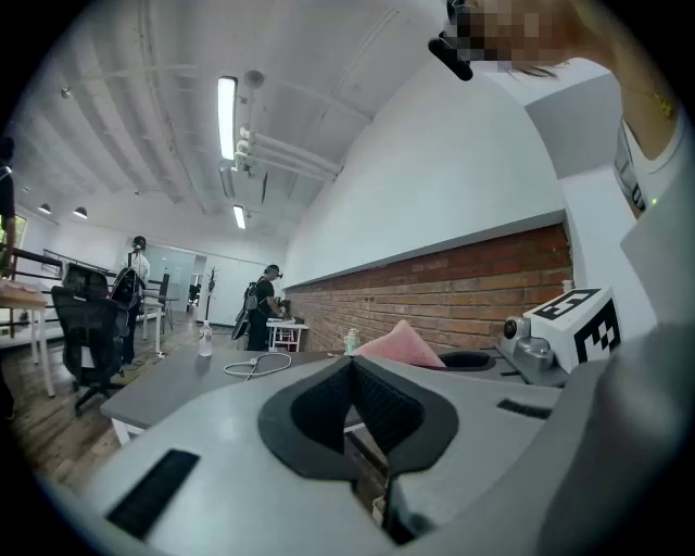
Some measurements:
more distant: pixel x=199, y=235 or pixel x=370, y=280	Pixel x=199, y=235.
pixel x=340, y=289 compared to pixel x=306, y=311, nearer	Pixel x=340, y=289.
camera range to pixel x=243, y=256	4.79 metres.
